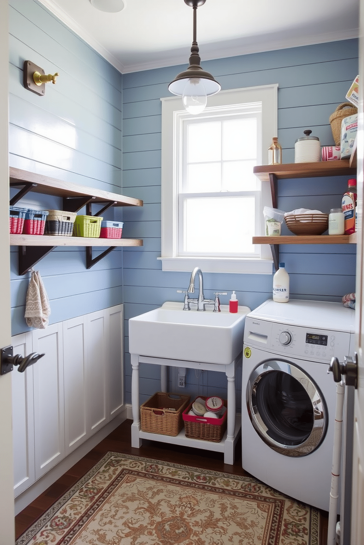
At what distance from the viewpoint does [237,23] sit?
2389mm

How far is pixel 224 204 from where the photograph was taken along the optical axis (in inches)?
114

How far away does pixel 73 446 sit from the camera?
7.95 ft

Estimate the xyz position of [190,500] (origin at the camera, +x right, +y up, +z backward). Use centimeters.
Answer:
(5, -120, -209)

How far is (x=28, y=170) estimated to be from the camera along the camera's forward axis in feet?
6.64

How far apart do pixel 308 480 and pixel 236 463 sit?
0.58 metres

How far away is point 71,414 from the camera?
241cm

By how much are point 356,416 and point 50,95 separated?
2.12 metres

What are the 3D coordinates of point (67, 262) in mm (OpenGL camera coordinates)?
(-688, 61, -2383)

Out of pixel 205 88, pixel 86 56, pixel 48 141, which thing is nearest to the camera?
pixel 205 88

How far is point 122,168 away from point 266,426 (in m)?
2.08

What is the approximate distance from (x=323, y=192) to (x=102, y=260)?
60.8 inches

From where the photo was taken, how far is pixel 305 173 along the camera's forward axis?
2.40 m

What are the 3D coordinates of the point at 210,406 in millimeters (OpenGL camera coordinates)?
(187, -884, -2611)

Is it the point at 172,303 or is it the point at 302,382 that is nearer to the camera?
the point at 302,382

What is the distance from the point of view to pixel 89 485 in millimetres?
2221

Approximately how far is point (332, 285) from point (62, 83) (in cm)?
205

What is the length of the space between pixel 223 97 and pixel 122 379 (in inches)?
86.6

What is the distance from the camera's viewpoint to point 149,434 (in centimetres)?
259

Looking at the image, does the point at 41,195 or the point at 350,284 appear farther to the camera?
the point at 350,284

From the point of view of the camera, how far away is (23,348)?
1985 mm

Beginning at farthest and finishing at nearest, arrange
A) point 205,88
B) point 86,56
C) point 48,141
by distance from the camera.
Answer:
point 86,56
point 48,141
point 205,88

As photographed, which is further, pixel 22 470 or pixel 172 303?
pixel 172 303
